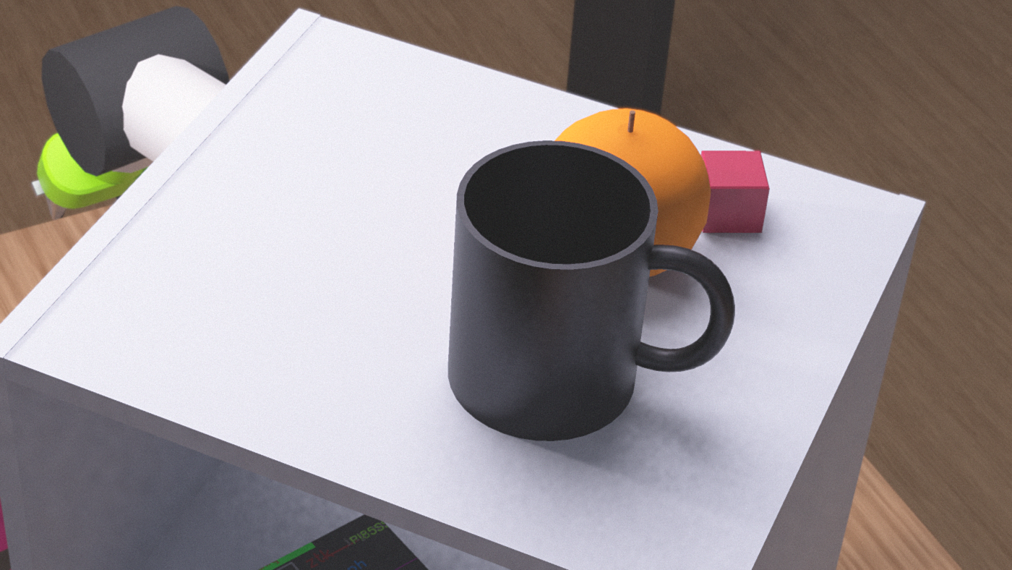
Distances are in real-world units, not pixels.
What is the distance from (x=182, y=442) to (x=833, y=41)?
119.40 inches

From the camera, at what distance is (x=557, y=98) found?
1047 mm

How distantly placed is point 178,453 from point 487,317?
1.029 feet

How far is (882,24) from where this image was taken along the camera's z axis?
12.556 feet

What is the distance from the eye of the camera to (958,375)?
10.324ft

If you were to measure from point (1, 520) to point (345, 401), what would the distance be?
0.828 metres

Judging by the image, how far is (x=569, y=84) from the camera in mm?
3335

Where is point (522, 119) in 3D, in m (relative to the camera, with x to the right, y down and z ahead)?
(0.008, -0.081, 1.033)

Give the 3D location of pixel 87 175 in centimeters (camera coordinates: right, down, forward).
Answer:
(-31.9, -8.4, 161.2)

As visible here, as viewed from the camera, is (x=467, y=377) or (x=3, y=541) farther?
(x=3, y=541)

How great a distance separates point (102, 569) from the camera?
1.052m

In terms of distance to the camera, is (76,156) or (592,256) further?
(76,156)

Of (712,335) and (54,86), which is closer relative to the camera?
(712,335)

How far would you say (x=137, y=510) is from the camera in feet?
3.511

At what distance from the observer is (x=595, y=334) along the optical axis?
836 millimetres

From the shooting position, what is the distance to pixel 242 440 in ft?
2.827

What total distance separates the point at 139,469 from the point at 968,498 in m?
2.089
